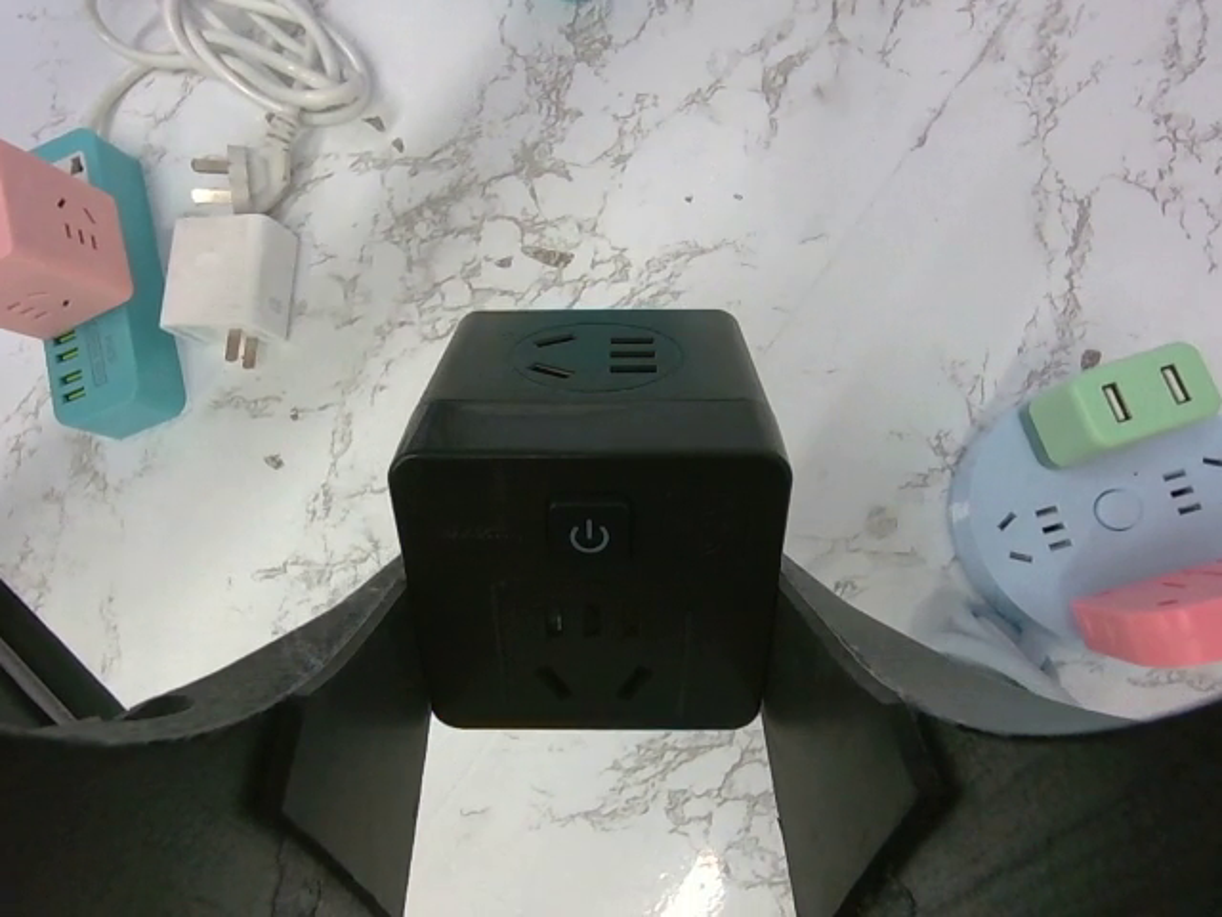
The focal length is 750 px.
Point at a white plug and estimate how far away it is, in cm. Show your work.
Position in the image: (231, 268)
Edges: (222, 339), (238, 214)
Size in pixels = sqrt((238 - 222)^2 + (339 - 214)^2) = 126 px
Actual size: about 6.0 cm
Distance = focal length * actual size / size in pixels = 750 * 6.0 / 126 = 35.7 cm
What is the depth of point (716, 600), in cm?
11.6
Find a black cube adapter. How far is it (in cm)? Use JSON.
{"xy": [592, 478], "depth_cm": 10.5}
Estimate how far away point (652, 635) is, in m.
0.120
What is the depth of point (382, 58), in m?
0.395
